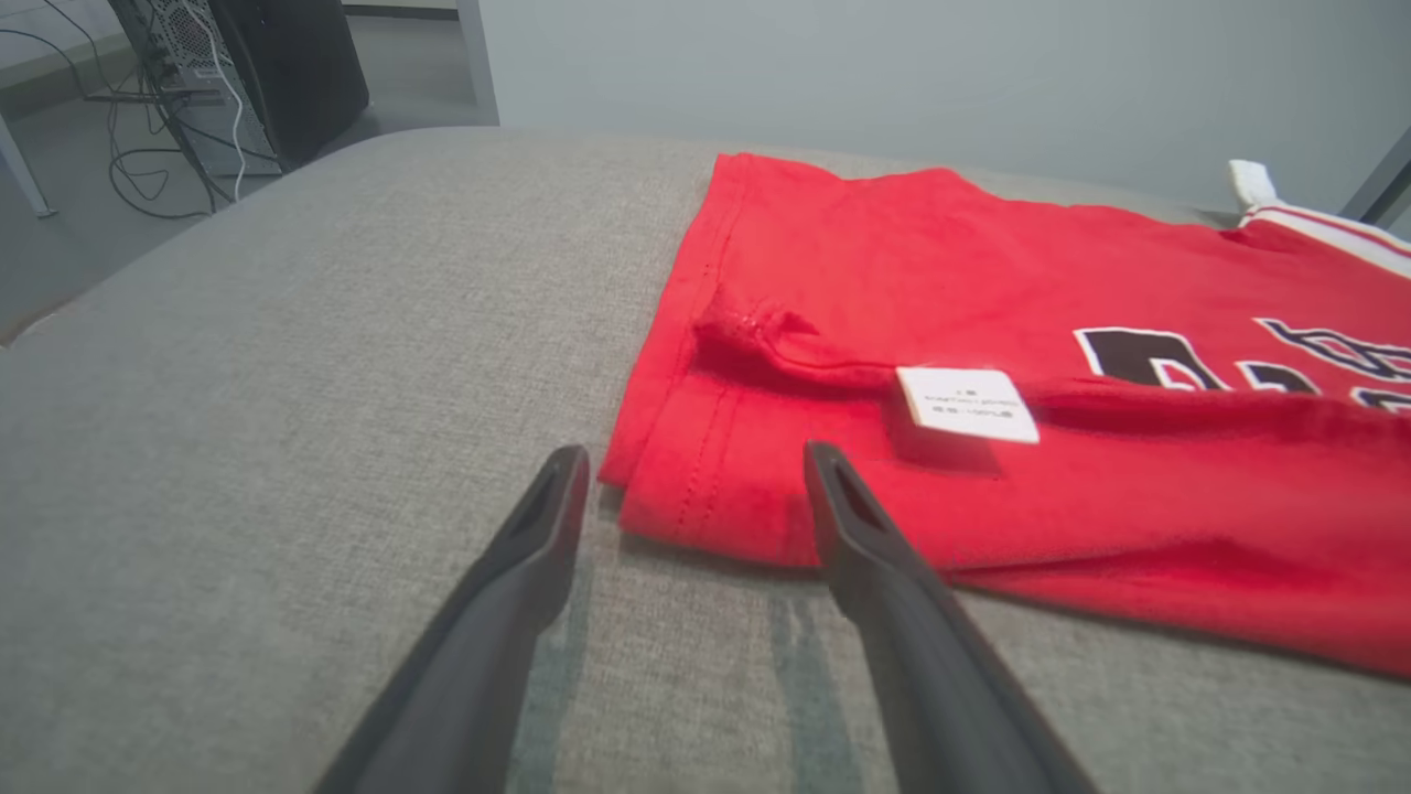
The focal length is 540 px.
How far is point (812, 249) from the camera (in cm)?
21.0
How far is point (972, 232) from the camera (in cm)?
22.3
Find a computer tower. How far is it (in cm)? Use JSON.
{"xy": [287, 53], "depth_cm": 100.2}
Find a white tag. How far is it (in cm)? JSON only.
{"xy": [962, 400], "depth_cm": 12.7}
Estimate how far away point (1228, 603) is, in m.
0.112
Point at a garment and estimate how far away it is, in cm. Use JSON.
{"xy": [1197, 508], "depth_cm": 12.1}
